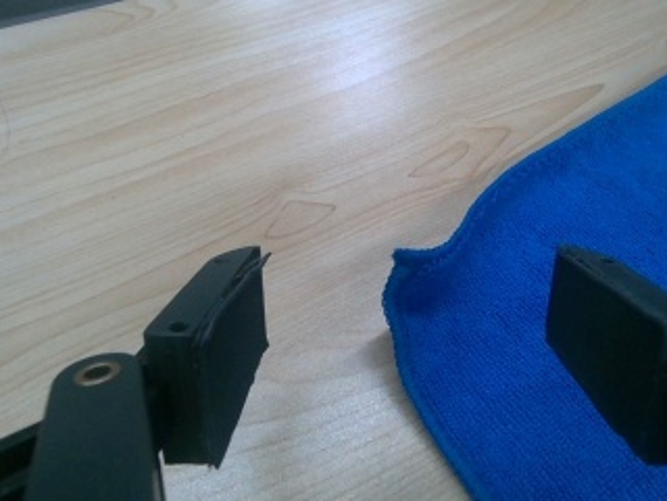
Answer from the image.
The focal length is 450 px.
Operator: Camera-to-point 5,389 range?
A. 5.8 inches
B. 10.2 inches
Robot: A.
Operator: Which one is farther, camera-wise: point 557,383 or point 447,224?
A. point 557,383
B. point 447,224
Robot: B.
Operator: Can you estimate how far point 515,314 is from point 290,69?
A. 10.7 inches
B. 6.5 inches
Robot: B.
Operator: If I'm looking through this camera, how far away is point 236,220?
A. 18.8 inches
B. 7.3 inches
C. 30.3 inches
D. 11.7 inches
Robot: B.
Operator: In terms of depth, which comes first from the camera: point 290,69 or point 515,314?
A. point 515,314
B. point 290,69
Robot: A.
Operator: Report the depth value at point 159,343.
A. 1.3 inches
B. 2.7 inches
C. 1.9 inches
Robot: B.
Operator: Point 159,343 is how far from point 557,383?
A. 7.4 inches
B. 5.2 inches
C. 3.6 inches
D. 10.6 inches
Robot: B.
